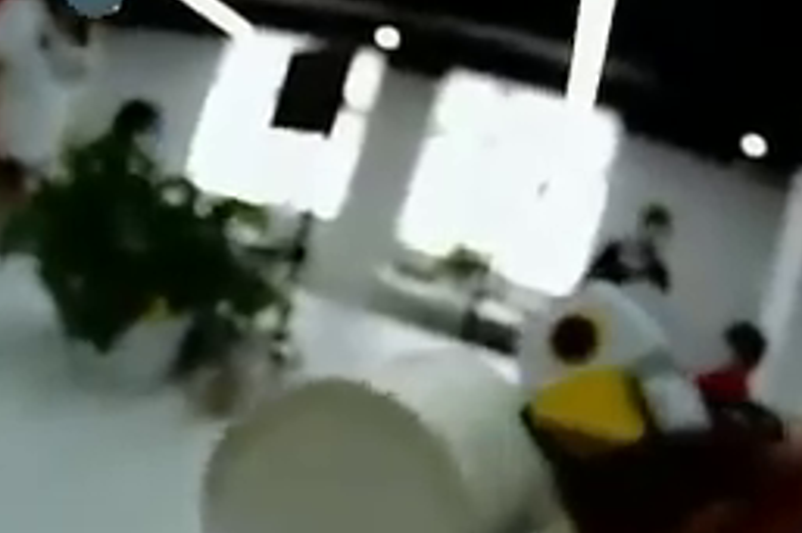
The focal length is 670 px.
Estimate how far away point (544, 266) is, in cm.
506.1
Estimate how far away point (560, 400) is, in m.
0.178
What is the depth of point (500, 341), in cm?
324.2
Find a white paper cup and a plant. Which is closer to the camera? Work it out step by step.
White paper cup: pixel (366, 500), depth ≈ 11.3 cm
Plant: pixel (132, 247), depth ≈ 70.8 cm
Compare the depths: 11.3 < 70.8
Closer: white paper cup
